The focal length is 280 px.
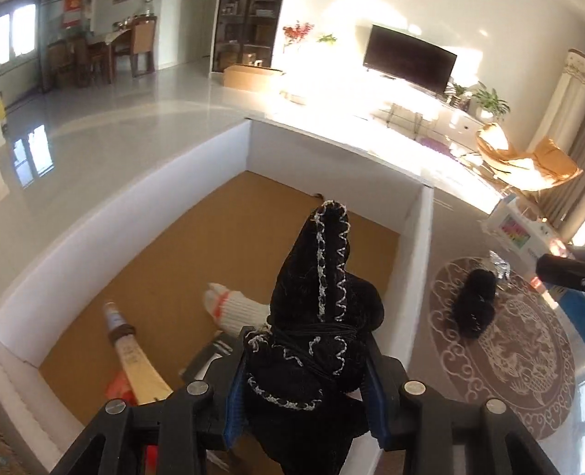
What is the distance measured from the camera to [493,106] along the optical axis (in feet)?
7.25

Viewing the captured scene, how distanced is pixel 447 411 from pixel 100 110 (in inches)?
140.35

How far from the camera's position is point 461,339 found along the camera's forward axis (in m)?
0.30

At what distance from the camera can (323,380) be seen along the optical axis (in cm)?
8.7

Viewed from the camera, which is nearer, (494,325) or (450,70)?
(494,325)

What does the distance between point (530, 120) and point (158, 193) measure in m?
3.50

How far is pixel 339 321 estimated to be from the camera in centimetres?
9.8

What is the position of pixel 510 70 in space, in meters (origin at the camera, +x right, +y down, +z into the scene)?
(2.224, -1.831, 1.901)

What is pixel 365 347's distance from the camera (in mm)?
92

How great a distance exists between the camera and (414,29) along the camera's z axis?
2.13 meters

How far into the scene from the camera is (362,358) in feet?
0.29

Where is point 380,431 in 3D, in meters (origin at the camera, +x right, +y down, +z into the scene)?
(0.023, 0.051, 0.060)

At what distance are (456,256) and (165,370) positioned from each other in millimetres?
455

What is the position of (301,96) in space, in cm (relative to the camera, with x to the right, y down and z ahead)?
(7.8, -155.4, 284.1)

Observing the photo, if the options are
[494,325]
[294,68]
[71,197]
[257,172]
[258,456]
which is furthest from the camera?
[294,68]

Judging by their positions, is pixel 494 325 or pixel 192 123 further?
pixel 192 123

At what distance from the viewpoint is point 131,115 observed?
2.31m

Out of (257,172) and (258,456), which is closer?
(258,456)

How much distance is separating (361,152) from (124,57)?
15.596ft

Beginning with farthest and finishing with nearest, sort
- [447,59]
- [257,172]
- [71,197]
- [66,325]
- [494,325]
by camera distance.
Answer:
[447,59] > [71,197] > [257,172] > [494,325] > [66,325]

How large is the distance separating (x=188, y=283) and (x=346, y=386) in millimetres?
260

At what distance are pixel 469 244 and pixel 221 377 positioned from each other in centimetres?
52.1

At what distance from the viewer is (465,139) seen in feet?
7.93
